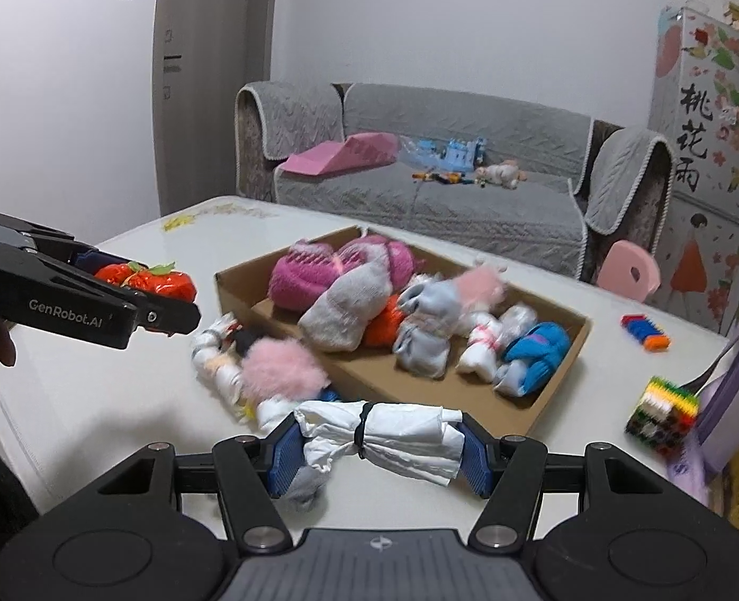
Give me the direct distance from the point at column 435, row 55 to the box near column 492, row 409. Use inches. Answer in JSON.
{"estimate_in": 71.1}
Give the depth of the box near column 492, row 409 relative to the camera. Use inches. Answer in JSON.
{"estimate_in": 11.9}
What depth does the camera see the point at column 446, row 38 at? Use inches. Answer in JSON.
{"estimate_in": 60.2}
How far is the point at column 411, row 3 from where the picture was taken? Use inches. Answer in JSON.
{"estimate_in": 59.5}
